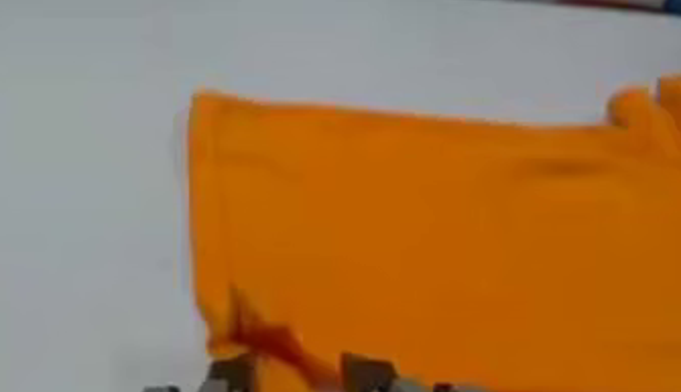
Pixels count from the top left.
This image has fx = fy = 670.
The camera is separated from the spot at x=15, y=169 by 36 cm.
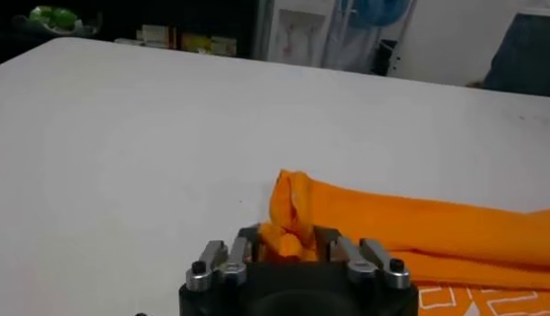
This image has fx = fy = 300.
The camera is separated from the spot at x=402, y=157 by 34 cm.
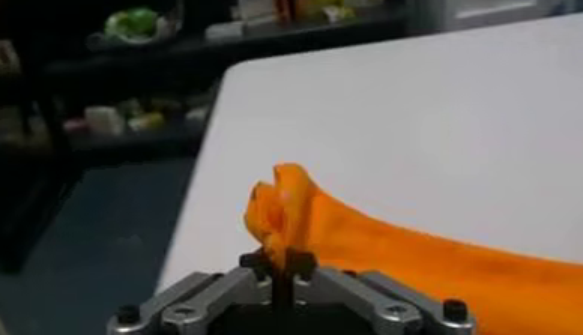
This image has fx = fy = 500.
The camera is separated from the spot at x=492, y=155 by 39 cm.
